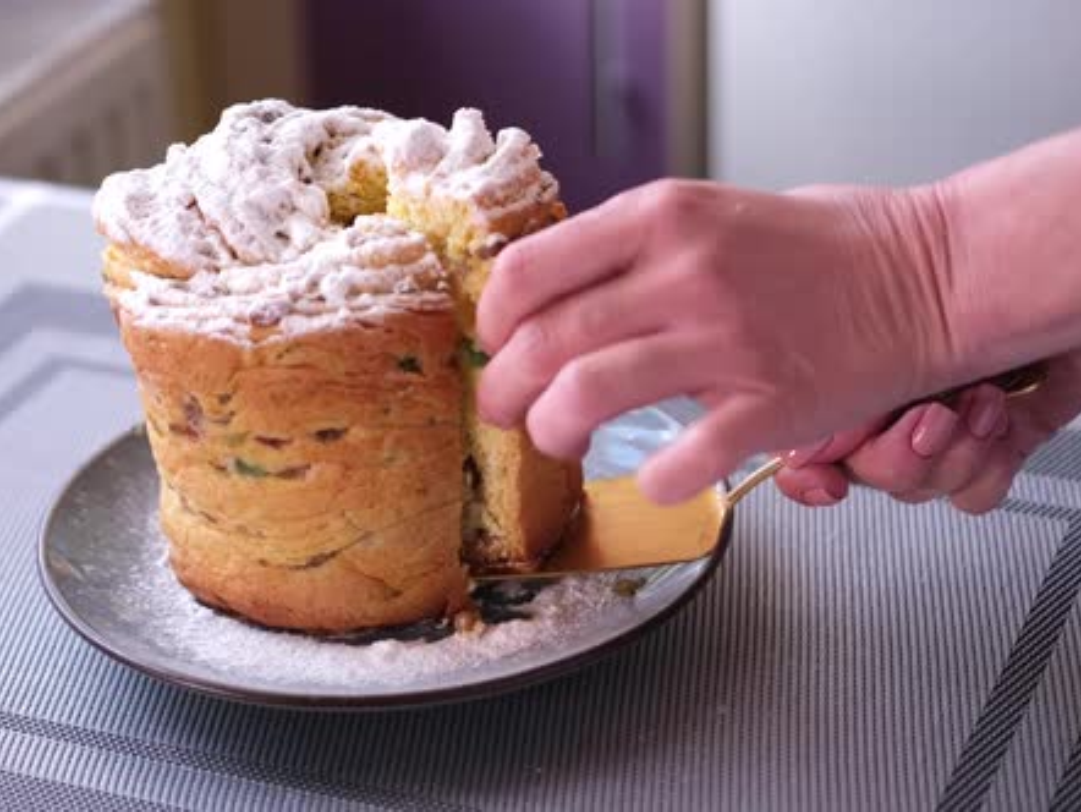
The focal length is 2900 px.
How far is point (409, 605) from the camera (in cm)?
90.7
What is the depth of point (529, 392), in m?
0.835
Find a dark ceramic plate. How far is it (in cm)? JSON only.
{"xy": [338, 668], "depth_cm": 87.9}
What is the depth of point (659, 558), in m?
0.914
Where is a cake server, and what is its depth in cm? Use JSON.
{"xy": [688, 522], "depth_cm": 93.0}
